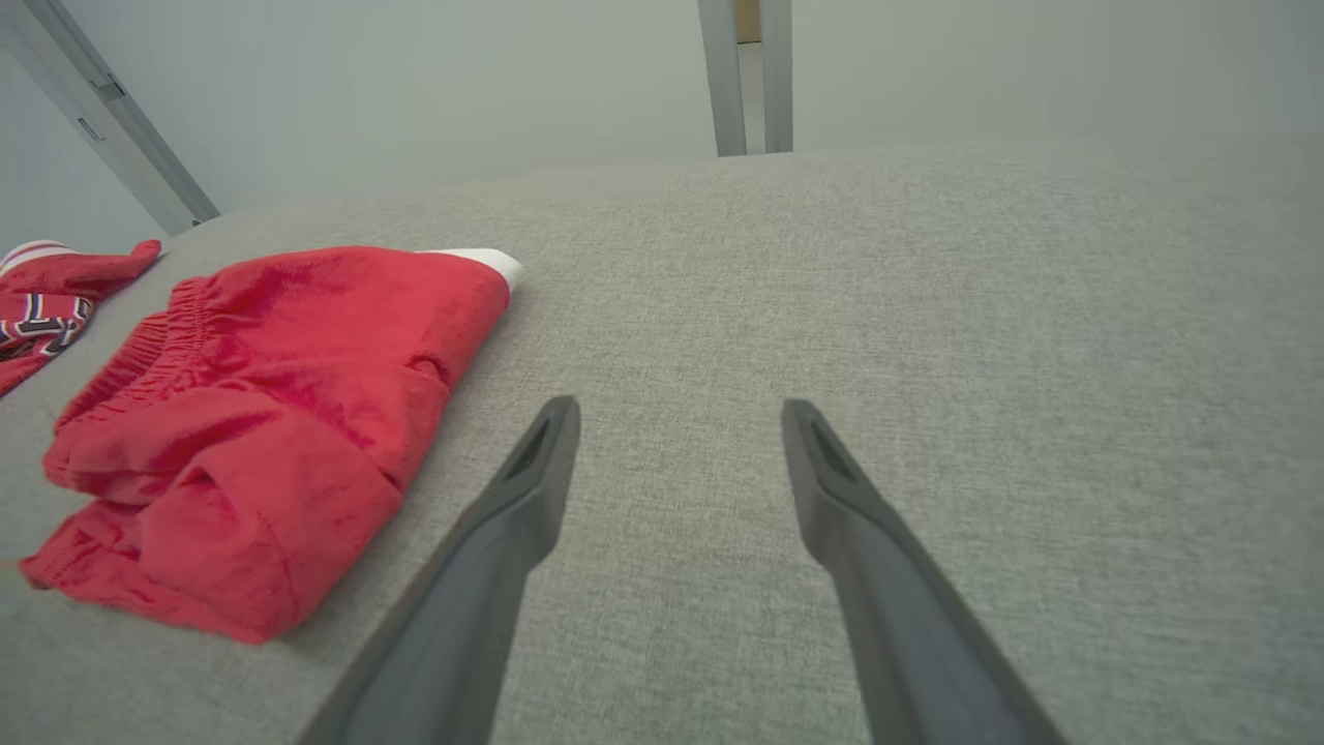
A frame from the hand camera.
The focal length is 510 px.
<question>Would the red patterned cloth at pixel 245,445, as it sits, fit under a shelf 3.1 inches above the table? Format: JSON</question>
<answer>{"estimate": true}</answer>
